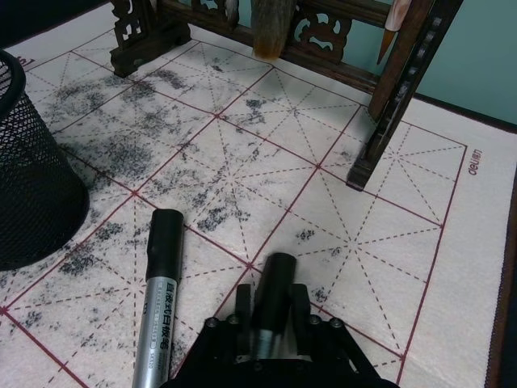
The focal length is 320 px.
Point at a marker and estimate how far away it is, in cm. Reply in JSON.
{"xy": [166, 234], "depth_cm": 19.0}
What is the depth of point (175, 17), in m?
0.285
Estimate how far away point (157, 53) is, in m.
0.330
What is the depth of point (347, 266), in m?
0.200
